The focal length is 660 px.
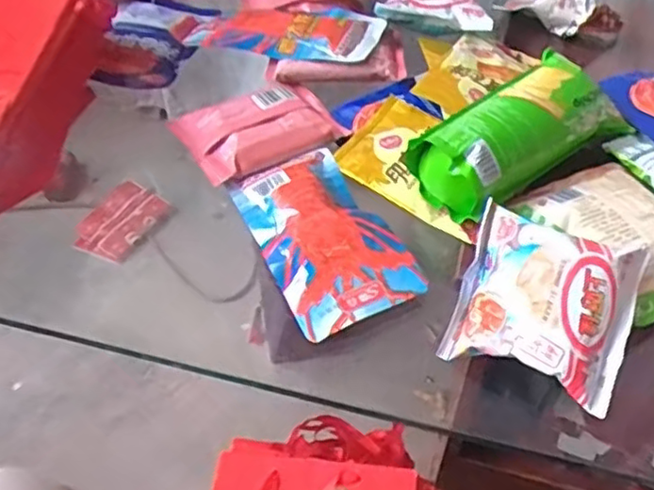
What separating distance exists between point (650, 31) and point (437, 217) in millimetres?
635

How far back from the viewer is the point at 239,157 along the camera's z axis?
559mm

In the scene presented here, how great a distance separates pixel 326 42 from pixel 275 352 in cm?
54.8

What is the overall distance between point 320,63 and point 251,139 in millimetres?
114

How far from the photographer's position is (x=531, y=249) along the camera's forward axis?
0.447 metres

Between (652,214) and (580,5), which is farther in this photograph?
(580,5)

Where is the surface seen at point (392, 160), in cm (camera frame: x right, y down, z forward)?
(5.6, -7.2, 56.3)

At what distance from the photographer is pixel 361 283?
48.1 centimetres

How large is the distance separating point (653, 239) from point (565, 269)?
0.093m

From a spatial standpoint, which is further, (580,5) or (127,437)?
(127,437)

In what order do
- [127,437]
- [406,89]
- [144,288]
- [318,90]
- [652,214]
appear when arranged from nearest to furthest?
[652,214], [406,89], [127,437], [318,90], [144,288]

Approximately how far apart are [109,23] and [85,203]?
714mm

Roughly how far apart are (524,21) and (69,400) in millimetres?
836

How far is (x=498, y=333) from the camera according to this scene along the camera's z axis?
43.1 centimetres

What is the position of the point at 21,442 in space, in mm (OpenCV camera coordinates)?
(-465, 300, 1003)

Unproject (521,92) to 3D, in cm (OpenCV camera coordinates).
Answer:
(15.9, -12.4, 53.8)

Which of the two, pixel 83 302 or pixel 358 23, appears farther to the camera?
pixel 83 302

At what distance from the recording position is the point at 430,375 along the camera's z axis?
0.974m

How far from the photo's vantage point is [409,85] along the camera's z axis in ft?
2.031

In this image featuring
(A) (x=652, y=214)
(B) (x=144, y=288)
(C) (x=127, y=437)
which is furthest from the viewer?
(B) (x=144, y=288)

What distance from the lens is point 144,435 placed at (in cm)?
98.8

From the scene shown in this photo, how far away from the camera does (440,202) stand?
20.87 inches

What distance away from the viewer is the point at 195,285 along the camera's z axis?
1.153 m
